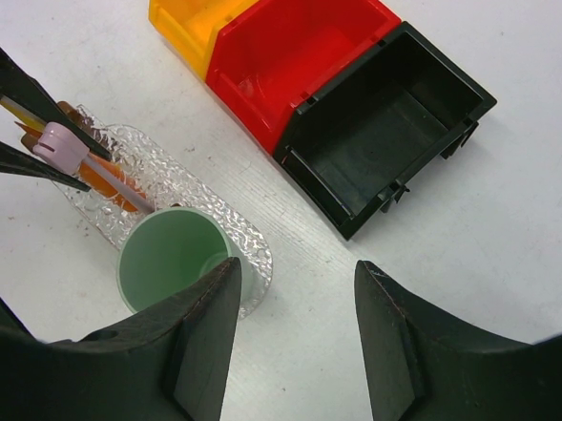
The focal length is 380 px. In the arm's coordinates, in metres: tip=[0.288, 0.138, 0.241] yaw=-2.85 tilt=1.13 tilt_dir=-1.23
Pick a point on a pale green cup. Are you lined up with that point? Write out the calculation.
Pale green cup: at (178, 242)
Going straight down, the gripper lands at: (320, 301)
Offset right in the picture ≈ -0.116 m
Offset up in the picture ≈ 0.043 m
Picture right, in the arm's axes = (cos(yaw), sin(yaw)) = (cos(-2.85), sin(-2.85)) = (-0.958, -0.287)
Picture up, in the arm's axes = (-sin(yaw), cos(yaw)) = (0.287, -0.958)
Move = offset right × picture right + offset up × picture up = -0.116 × (-0.958, -0.287) + 0.043 × (0.287, -0.958) = (0.123, -0.008) m
New position = tip + move = (0.288, 0.138) + (0.123, -0.008) = (0.411, 0.130) m
Length of the move = √(0.123² + (-0.008)²) = 0.123 m
Lined up (within 0.02 m)? 0.123 ≥ 0.02, so no
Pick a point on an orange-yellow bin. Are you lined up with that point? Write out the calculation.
Orange-yellow bin: at (189, 20)
Going straight down, the gripper lands at: (320, 301)
Offset right in the picture ≈ -0.164 m
Offset up in the picture ≈ 0.347 m
Picture right, in the arm's axes = (cos(yaw), sin(yaw)) = (cos(-2.85), sin(-2.85)) = (-0.958, -0.287)
Picture up, in the arm's axes = (-sin(yaw), cos(yaw)) = (0.287, -0.958)
Move = offset right × picture right + offset up × picture up = -0.164 × (-0.958, -0.287) + 0.347 × (0.287, -0.958) = (0.257, -0.285) m
New position = tip + move = (0.288, 0.138) + (0.257, -0.285) = (0.545, -0.147) m
Length of the move = √(0.257² + (-0.285)²) = 0.384 m
Lined up (within 0.02 m)? 0.384 ≥ 0.02, so no
